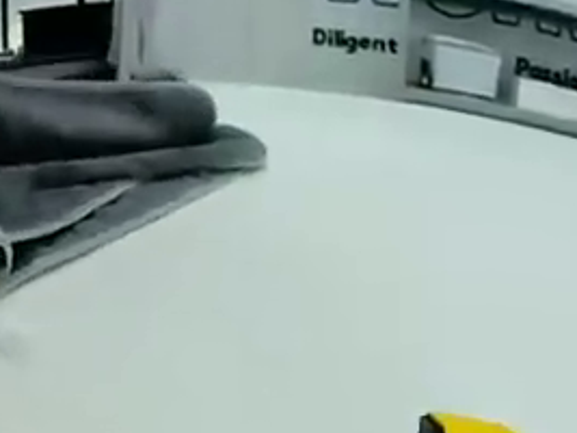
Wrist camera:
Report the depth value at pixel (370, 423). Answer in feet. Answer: about 0.5 ft
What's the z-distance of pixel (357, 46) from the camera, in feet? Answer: about 8.7 ft
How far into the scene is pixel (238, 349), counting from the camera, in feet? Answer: about 0.6 ft
